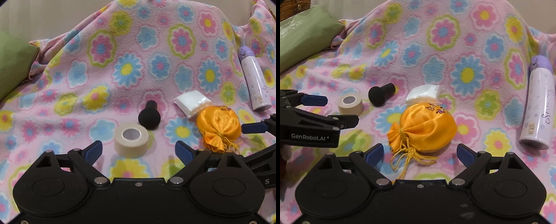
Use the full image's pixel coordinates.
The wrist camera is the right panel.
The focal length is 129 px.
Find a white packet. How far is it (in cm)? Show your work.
Pixel: (423, 95)
Edges: (407, 95), (439, 93)
Apparent size = sqrt((439 - 407)**2 + (95 - 93)**2) = 32 px
True size ~ 5.2 cm
Depth = focal length * true size / apparent size = 129 * 5.2 / 32 = 21.0 cm
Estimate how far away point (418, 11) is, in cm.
21.8
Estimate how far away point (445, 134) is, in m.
0.15
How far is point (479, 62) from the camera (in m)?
0.20
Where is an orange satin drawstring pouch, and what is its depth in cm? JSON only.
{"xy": [424, 127], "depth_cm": 14.5}
